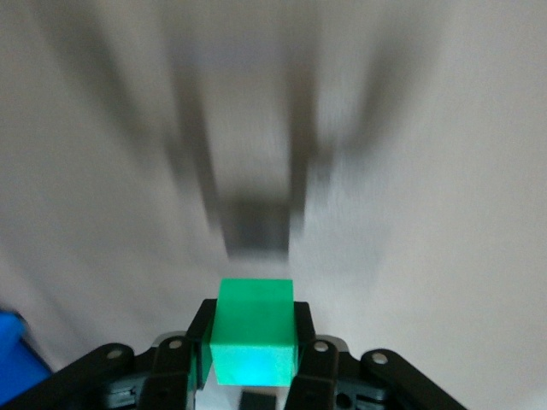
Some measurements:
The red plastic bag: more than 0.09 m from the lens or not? not found
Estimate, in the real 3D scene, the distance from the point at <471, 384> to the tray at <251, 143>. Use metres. can't see any tray
Any idea how far the green cube at <253, 329> is from the point at <108, 375>? Use metres. 0.050 m
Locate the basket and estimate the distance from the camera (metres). no basket visible
